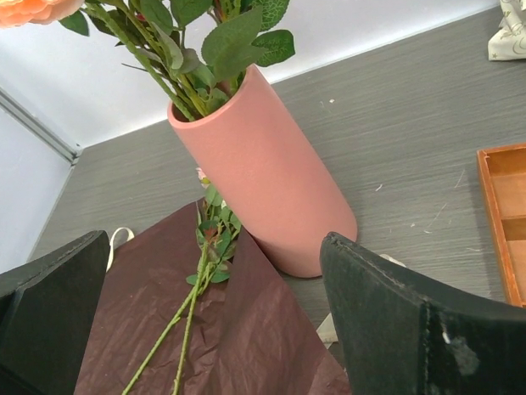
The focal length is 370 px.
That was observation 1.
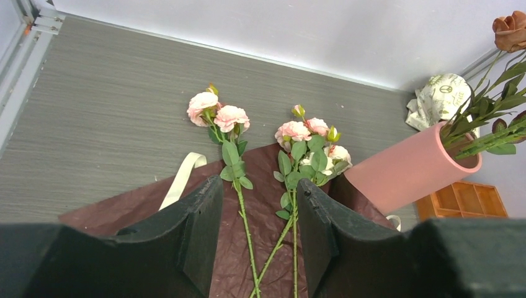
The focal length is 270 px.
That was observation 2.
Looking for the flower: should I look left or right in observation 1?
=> left
